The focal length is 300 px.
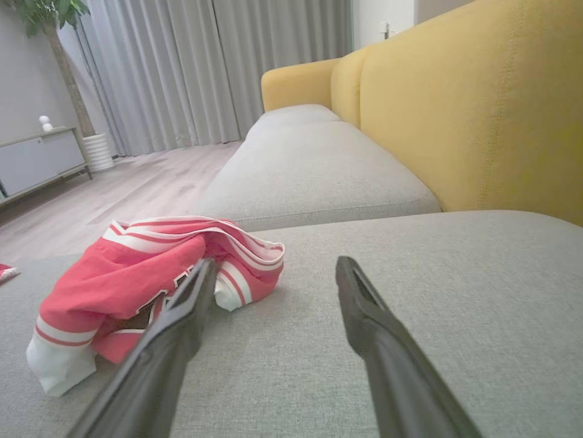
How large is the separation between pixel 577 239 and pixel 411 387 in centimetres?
43.5

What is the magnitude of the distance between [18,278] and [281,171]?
1.855 feet

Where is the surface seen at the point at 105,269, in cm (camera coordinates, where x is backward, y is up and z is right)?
(-21.5, -3.8, -14.1)

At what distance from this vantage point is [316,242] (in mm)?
400

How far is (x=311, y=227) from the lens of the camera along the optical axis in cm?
45.8

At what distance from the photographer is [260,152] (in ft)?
3.347

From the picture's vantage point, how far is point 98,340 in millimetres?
214

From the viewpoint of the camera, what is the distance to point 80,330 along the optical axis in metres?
0.193

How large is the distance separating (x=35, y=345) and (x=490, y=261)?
16.52 inches

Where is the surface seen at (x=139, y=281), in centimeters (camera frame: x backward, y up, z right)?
(-20.2, -4.4, -10.8)

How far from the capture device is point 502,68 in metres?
0.494

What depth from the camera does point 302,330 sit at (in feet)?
0.821

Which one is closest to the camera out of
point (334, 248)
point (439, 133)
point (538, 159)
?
point (334, 248)

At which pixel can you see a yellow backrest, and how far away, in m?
[520, 104], 0.491 m

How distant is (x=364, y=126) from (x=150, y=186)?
1.657 m

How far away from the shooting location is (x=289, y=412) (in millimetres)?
189

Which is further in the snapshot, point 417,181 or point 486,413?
point 417,181

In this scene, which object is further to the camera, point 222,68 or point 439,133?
point 222,68
